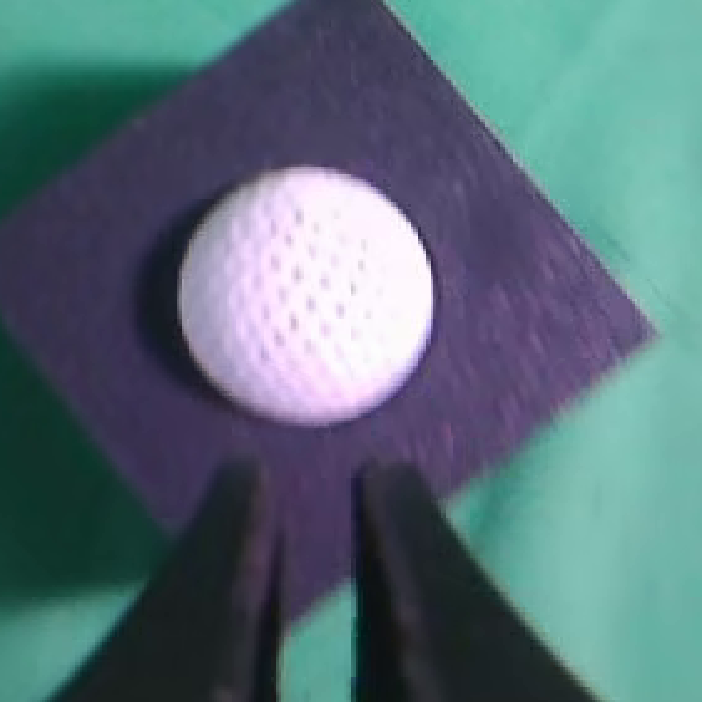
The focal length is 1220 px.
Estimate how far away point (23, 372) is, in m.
0.275
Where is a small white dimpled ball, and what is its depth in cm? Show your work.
Pixel: (307, 294)
Edges: (306, 168), (306, 426)
Span in the image = 426 − 168 = 258 px
Physical span ≈ 4.0 cm
Depth = focal length × physical span / span in the image = 1220 × 4.0 / 258 = 18.9 cm
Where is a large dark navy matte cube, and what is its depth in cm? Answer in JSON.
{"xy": [509, 299], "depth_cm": 19.7}
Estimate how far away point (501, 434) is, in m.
0.195
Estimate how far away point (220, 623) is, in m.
0.085
